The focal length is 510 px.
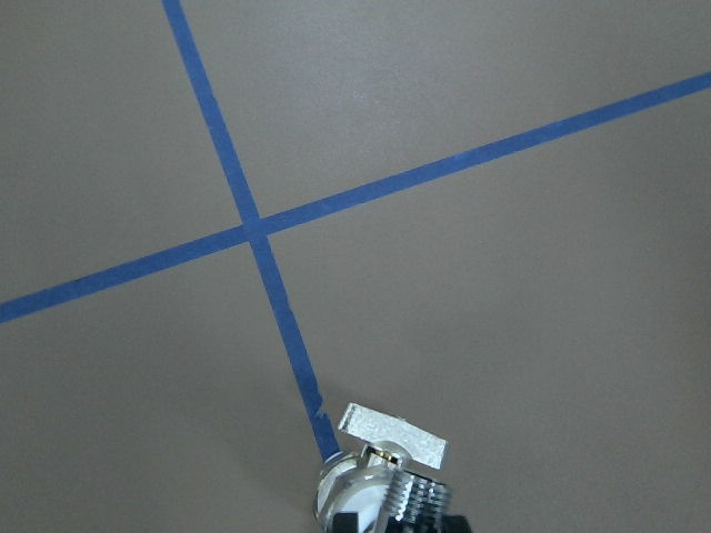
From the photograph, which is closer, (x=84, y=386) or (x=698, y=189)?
(x=84, y=386)

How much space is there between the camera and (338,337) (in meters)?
0.276

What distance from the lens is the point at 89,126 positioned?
0.286 m

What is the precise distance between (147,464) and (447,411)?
156 mm

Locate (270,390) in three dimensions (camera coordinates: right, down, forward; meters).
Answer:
(-0.044, 0.066, 0.268)

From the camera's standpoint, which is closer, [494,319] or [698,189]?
[494,319]

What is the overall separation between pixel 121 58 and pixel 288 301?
0.559 feet

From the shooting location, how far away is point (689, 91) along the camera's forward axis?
32.0cm

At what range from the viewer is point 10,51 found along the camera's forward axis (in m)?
0.289

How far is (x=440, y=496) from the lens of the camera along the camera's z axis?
0.177 metres

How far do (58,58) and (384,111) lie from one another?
189mm

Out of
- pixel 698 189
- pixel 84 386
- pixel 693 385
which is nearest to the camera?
pixel 84 386

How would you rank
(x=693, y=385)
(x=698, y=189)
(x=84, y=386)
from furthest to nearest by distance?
(x=698, y=189) → (x=693, y=385) → (x=84, y=386)

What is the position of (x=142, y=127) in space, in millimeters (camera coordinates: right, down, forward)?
(-120, -77, 288)

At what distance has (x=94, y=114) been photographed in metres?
0.287

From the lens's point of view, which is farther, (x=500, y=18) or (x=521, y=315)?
(x=500, y=18)

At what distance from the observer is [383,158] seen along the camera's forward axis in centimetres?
29.6

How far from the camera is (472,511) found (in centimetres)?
26.5

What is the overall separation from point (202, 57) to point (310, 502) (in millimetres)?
253

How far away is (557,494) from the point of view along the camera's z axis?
0.881 feet

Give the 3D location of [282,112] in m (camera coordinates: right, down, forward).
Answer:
(-0.042, -0.088, 0.296)

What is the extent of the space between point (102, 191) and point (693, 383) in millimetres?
344

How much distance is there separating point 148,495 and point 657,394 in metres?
0.274
